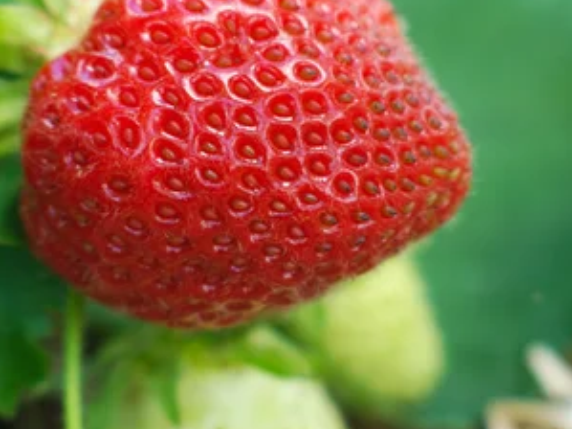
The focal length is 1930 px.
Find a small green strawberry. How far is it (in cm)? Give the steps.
Position in the image: (375, 338)
Opposite edges: (360, 276), (393, 410)
Apparent size = √((393 - 360)² + (410 - 276)²) = 138 px
Real size ≈ 1.3 cm
Distance from the camera = focal length × real size / apparent size = 1930 × 1.3 / 138 = 18.2 cm
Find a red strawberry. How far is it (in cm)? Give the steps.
Position in the image: (236, 129)
Opposite edges: (25, 221), (412, 52)
Apparent size = √((412 - 25)² + (221 - 52)²) = 422 px
Real size ≈ 3.1 cm
Distance from the camera = focal length × real size / apparent size = 1930 × 3.1 / 422 = 14.2 cm
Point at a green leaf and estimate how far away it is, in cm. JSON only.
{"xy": [517, 123], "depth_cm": 20.9}
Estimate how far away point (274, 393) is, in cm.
16.4
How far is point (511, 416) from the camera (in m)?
0.187
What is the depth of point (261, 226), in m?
0.143
